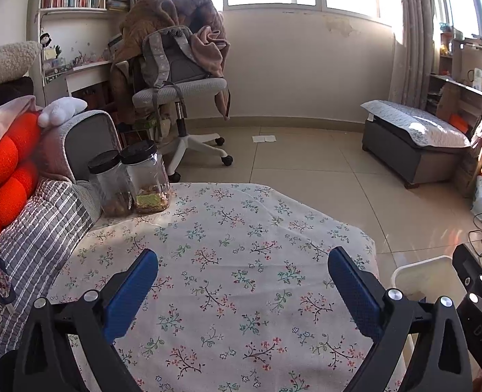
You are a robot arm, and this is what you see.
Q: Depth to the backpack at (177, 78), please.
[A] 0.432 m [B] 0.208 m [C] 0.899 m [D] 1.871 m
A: [C]
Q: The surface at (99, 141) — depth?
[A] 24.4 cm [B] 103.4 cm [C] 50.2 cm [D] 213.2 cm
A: [C]
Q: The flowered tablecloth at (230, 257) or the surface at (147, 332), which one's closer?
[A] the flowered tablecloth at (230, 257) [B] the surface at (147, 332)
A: [B]
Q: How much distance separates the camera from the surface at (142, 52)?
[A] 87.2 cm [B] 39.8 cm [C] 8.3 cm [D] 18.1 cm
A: [A]
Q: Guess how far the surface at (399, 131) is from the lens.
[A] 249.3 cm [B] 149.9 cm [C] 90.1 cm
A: [C]
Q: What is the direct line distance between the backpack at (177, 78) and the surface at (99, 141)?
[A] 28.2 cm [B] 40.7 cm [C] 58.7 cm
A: [C]
